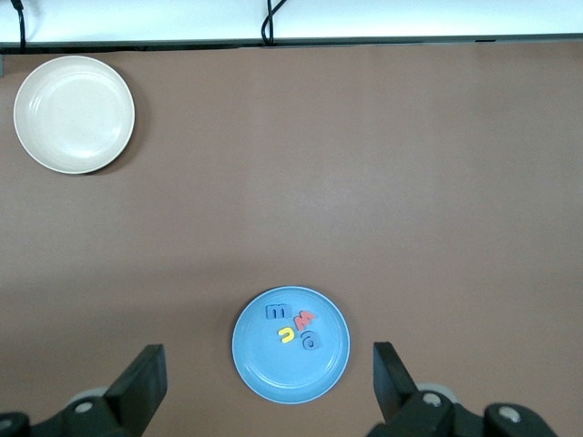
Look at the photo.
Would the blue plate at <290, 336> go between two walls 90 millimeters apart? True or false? false
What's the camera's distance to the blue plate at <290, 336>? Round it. 60 centimeters
